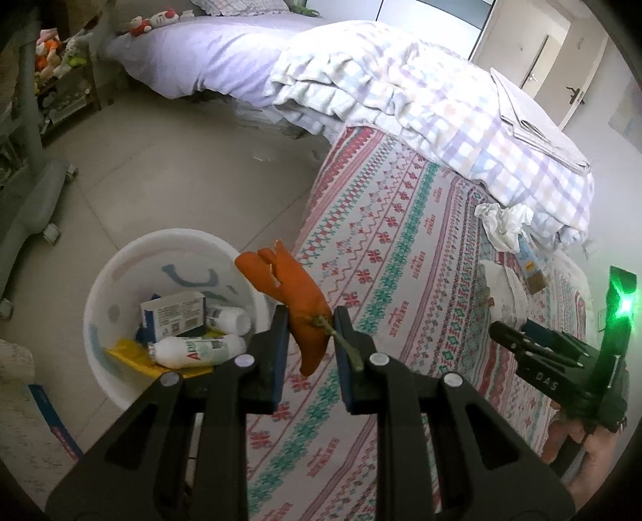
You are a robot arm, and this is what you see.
In terms of distance to the camera, which is greater: the surface at (494, 137) or the surface at (237, 162)?
surface at (237, 162)
Range to the surface at (357, 251) in millimetres?
242
What's the distance to the surface at (436, 289) from the camera position in millimetres?
237
At what distance from the camera does the surface at (200, 350) appear in millimetres?
226
What's the distance from my viewpoint to the surface at (406, 258) in millimetres?
249
Let me know the depth of the surface at (201, 346). (Unit: millimetres)
228
